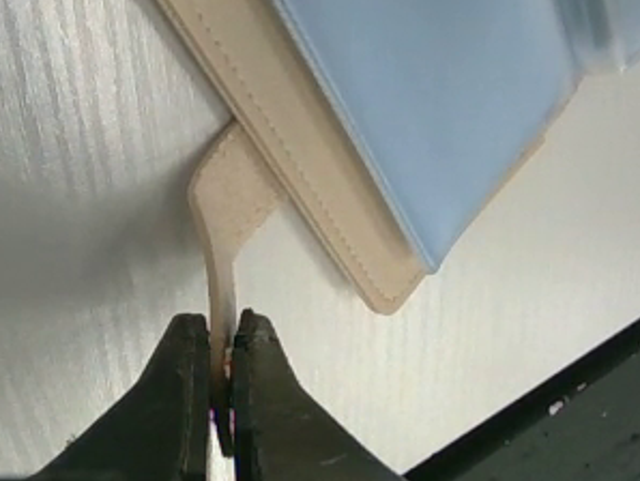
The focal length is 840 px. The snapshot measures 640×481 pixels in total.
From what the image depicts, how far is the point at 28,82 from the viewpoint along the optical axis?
4.82 inches

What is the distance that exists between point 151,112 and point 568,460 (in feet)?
0.693

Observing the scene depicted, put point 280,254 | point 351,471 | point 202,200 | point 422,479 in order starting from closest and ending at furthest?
point 351,471, point 202,200, point 280,254, point 422,479

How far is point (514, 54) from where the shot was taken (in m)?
0.177

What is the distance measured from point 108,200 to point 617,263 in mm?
176

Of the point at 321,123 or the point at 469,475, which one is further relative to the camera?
the point at 469,475

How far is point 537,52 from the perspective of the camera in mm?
182

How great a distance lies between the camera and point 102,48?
0.128 metres

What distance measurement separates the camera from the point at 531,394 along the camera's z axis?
26.4cm

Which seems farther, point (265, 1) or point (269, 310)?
point (269, 310)

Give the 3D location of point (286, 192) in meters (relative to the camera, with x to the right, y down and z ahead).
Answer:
(-0.007, -0.009, 0.161)

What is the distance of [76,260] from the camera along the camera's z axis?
14.0 cm

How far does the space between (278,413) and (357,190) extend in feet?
0.251

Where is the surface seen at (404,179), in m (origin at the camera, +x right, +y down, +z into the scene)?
(0.016, -0.012, 0.167)

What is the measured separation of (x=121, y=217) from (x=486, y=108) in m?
0.080

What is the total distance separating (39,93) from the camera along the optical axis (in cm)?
12.4

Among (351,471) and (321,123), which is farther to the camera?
(321,123)

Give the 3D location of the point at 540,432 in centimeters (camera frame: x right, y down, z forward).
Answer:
(6.8, 6.0, 27.2)

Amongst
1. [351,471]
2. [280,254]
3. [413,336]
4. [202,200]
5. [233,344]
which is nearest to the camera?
[351,471]

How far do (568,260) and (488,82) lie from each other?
0.285 ft

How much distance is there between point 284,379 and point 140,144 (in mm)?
52

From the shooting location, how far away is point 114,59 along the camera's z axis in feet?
0.427

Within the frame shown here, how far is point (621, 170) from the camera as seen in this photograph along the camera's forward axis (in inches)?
9.58
